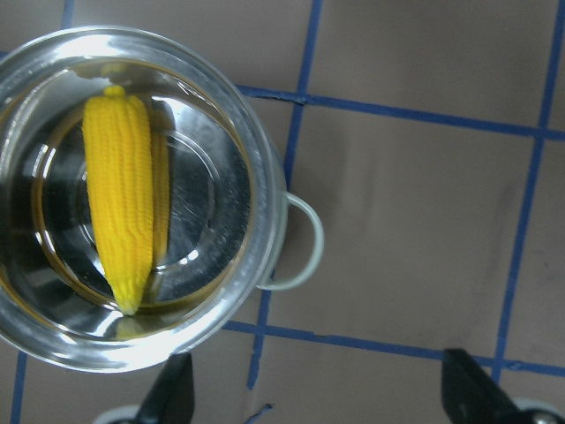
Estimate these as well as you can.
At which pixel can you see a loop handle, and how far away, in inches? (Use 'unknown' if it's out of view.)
300,243, 16.2 in
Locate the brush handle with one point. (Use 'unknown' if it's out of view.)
unknown
